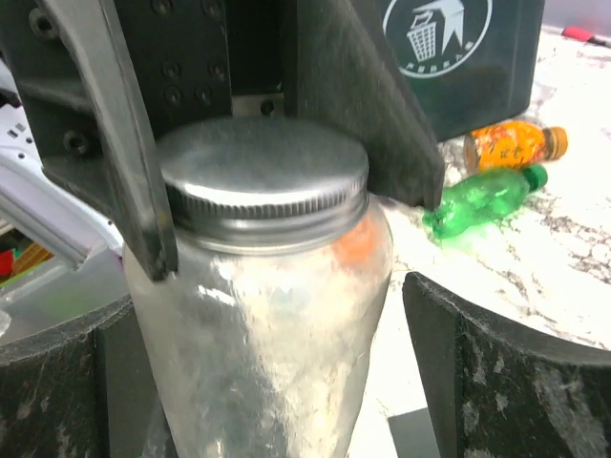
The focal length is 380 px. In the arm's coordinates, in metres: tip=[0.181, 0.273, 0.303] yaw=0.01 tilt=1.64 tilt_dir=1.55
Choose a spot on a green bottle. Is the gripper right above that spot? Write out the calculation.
Green bottle: pixel (489, 196)
Going straight down, the gripper lands at: (293, 280)
Error right in the image ≈ 0.152 m
Error up in the image ≈ 0.250 m
Image right, in the arm's axes = (cos(yaw), sin(yaw)) = (cos(0.01), sin(0.01)) = (1.000, 0.010)
Image up, in the arm's axes = (-sin(yaw), cos(yaw)) = (-0.010, 1.000)
Move = error right · image right + error up · image up = 0.152 · (1.000, 0.010) + 0.250 · (-0.010, 1.000) = (0.149, 0.252) m
New position = tip + move = (0.181, 0.273) + (0.149, 0.252) = (0.330, 0.525) m
Length of the move = √(0.149² + 0.252²) = 0.293 m
Lined up (within 0.02 m)? 0.293 ≥ 0.02, so no
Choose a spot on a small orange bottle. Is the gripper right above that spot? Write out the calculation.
Small orange bottle: pixel (516, 143)
Going straight down, the gripper lands at: (293, 280)
Error right in the image ≈ 0.209 m
Error up in the image ≈ 0.320 m
Image right, in the arm's axes = (cos(yaw), sin(yaw)) = (cos(0.01), sin(0.01)) = (1.000, 0.010)
Image up, in the arm's axes = (-sin(yaw), cos(yaw)) = (-0.010, 1.000)
Move = error right · image right + error up · image up = 0.209 · (1.000, 0.010) + 0.320 · (-0.010, 1.000) = (0.206, 0.322) m
New position = tip + move = (0.181, 0.273) + (0.206, 0.322) = (0.387, 0.595) m
Length of the move = √(0.206² + 0.322²) = 0.382 m
Lined up (within 0.02 m)? 0.382 ≥ 0.02, so no
